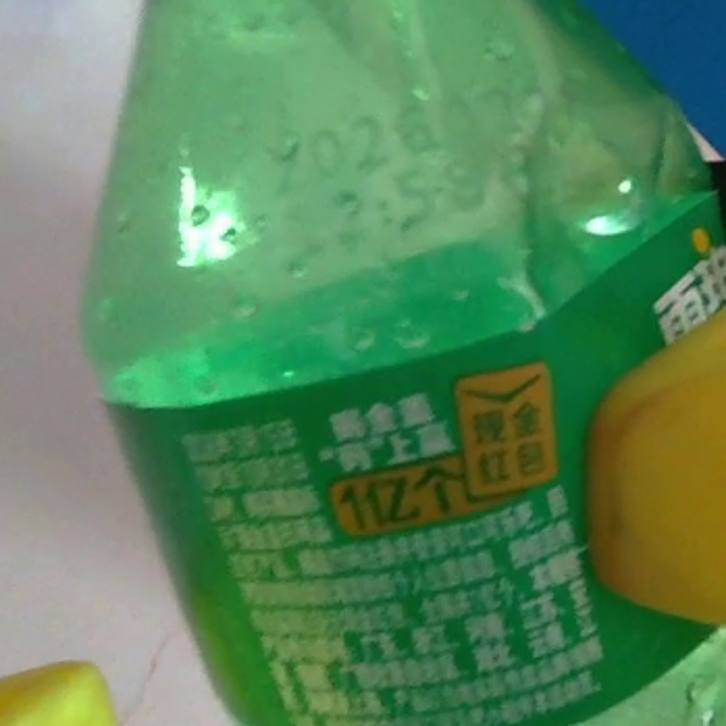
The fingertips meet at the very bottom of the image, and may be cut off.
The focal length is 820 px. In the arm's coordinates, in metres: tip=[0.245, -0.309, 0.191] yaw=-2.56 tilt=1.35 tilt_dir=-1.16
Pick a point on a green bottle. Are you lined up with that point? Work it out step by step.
Green bottle: at (408, 213)
Spot straight below the gripper: (457, 702)
Error right in the picture ≈ -0.038 m
Error up in the picture ≈ 0.004 m
Picture right, in the arm's axes = (cos(yaw), sin(yaw)) = (cos(-2.56), sin(-2.56)) = (-0.836, -0.549)
Picture up, in the arm's axes = (-sin(yaw), cos(yaw)) = (0.549, -0.836)
Move = error right * picture right + error up * picture up = -0.038 * (-0.836, -0.549) + 0.004 * (0.549, -0.836) = (0.034, 0.018) m
Goal = tip + move = (0.245, -0.309) + (0.034, 0.018) = (0.279, -0.291) m
Distance to move = sqrt(0.034^2 + 0.018^2) = 0.038 m
Lined up (within 0.02 m)? 0.038 >= 0.02, so no
